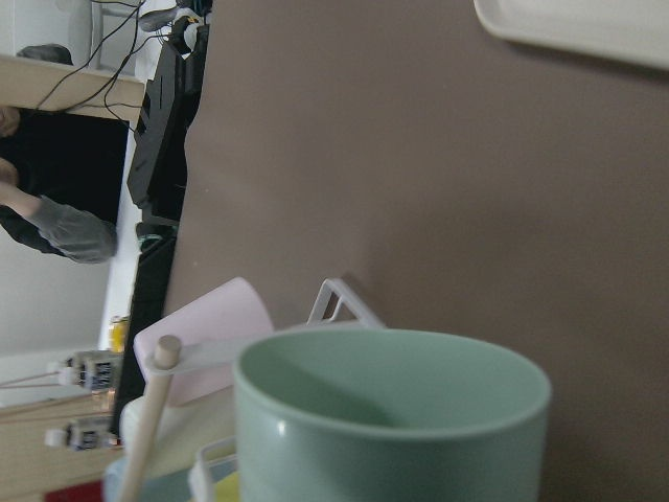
Which is the more faraway one, the point at (280,339) or the point at (413,258)? The point at (413,258) is the farther one.
Tell which is farther away: the point at (313,201) or the point at (625,50). The point at (313,201), I'd say.
Of the point at (376,345) and the point at (612,379), is the latter farther from the camera? Yep.
is the point at (603,271) closer than 50 centimetres to the camera Yep.
What is the Euclidean distance between the point at (280,339) and the point at (612,379), in centimetres? Around 17.2 centimetres.
